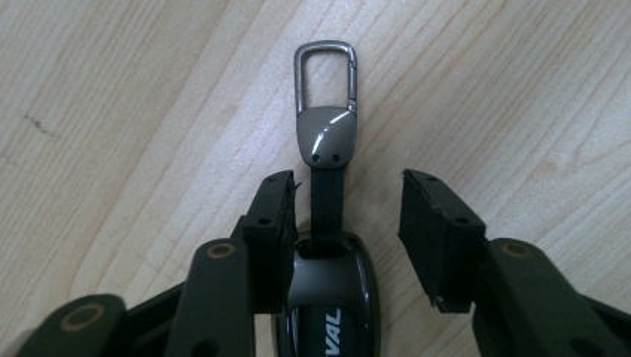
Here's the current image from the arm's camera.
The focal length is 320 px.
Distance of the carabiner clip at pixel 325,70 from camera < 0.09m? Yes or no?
No

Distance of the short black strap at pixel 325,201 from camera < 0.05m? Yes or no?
No

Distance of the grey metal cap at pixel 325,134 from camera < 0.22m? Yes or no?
Yes

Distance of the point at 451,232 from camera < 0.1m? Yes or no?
Yes

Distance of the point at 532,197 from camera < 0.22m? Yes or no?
Yes

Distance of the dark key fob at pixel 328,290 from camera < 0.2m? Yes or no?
Yes

